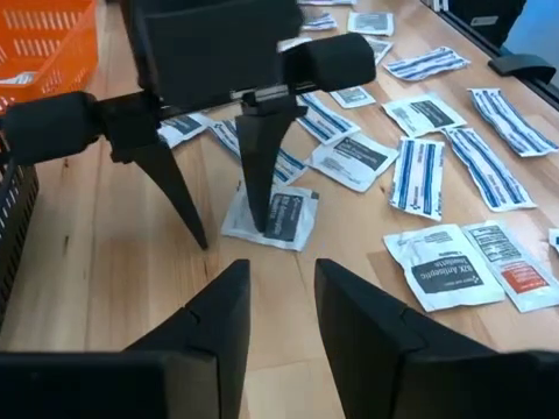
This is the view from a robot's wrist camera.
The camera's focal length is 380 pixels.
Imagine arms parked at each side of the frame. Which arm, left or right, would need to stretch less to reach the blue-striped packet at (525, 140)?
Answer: Right
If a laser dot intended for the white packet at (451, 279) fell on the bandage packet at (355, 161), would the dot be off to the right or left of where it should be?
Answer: Left
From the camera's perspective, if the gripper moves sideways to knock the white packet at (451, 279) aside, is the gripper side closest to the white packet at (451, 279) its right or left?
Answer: Right
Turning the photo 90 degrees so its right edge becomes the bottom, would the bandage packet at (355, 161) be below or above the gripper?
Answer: Below
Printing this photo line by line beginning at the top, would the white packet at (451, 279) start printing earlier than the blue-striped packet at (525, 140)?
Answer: No
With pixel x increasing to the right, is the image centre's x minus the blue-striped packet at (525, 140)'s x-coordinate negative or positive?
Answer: Negative
